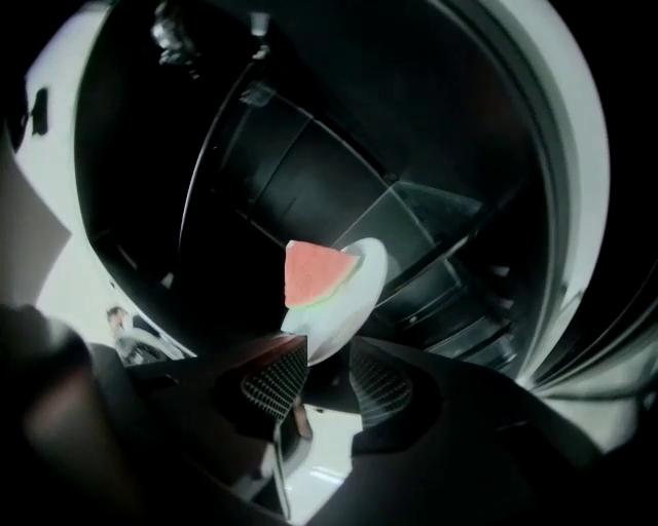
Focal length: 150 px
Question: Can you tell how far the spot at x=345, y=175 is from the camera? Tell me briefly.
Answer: The depth is 29.7 cm.

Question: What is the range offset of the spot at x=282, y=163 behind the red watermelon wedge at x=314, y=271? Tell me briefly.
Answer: The gap is 14.1 cm.

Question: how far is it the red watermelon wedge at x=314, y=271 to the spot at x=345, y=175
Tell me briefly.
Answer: Looks like 24.7 cm.

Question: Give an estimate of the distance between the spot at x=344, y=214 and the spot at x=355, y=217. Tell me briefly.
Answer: 2.5 cm

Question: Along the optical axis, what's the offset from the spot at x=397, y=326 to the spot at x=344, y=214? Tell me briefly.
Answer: Just about -16.9 cm.

